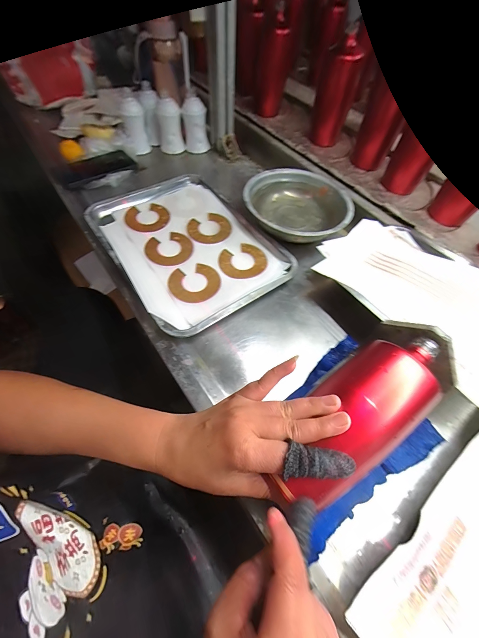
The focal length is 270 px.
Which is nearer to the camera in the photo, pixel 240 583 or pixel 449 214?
pixel 240 583

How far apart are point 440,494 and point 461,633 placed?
114 millimetres

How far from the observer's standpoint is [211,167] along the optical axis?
694mm

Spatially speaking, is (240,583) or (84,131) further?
(84,131)

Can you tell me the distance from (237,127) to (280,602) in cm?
80.5

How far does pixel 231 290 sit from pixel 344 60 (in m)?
0.552

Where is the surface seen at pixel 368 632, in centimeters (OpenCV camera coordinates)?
(10.7, 26.1, 22.7)

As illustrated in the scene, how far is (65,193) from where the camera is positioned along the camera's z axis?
2.011ft

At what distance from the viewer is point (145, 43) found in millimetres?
574

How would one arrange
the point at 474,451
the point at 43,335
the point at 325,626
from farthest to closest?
the point at 43,335 → the point at 474,451 → the point at 325,626

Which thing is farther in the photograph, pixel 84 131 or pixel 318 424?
pixel 84 131

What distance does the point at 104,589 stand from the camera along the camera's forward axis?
0.705 ft

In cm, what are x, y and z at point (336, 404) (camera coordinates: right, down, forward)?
(8.3, 7.3, 23.2)

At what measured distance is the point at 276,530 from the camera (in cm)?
19.4

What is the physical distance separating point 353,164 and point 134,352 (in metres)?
1.199

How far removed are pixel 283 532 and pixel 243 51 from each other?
0.915 m

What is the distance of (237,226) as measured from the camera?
0.519 metres

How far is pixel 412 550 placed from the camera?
10.25 inches

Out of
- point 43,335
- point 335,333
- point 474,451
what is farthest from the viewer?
point 43,335

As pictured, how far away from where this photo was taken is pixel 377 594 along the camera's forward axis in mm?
242

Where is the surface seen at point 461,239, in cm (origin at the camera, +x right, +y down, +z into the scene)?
(42.0, -15.0, 51.4)

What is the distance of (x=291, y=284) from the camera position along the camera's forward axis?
18.23 inches

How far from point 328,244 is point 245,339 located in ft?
0.672
